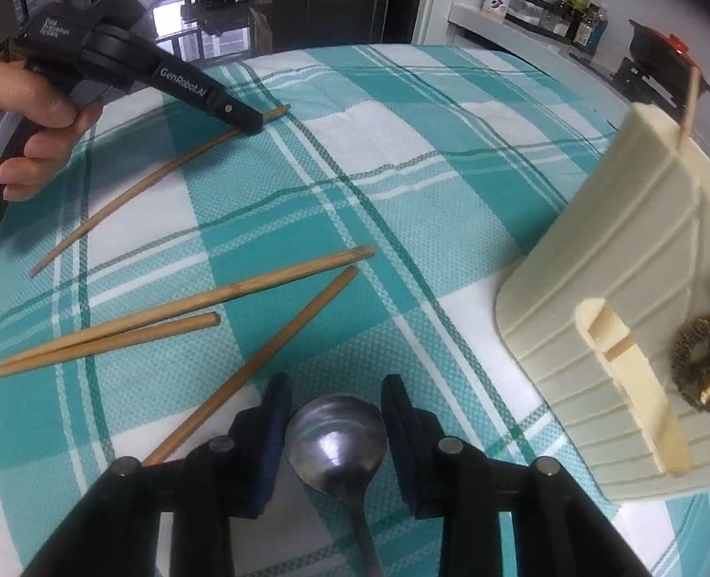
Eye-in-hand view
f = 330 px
Please compute the straight-line distance between the surface at <178, 122> and the surface at <270, 18>.
[a] 1532 mm
[b] 4603 mm
[c] 2210 mm
[d] 3190 mm
[a] 1532 mm
Who's closer to the camera, the surface at <341, 170> or the surface at <283, 19>?
[a] the surface at <283, 19>
[b] the surface at <341, 170>
[b] the surface at <341, 170>
how far away is the surface at <229, 384> from the surface at <283, 19>
[a] 362 mm
[b] 728 mm
[c] 1465 mm
[c] 1465 mm
Is the surface at <270, 18> nearer to the point the photo was taken from than the surface at <109, 220>?
[a] Yes
[b] No
[b] No
Determine whether the surface at <581, 473> is located at a distance greater than 70 mm from the camera.
[a] Yes
[b] No
[a] Yes
what depth is the surface at <229, 384> at
[a] 89 mm
[b] 127 mm
[c] 181 mm
[b] 127 mm
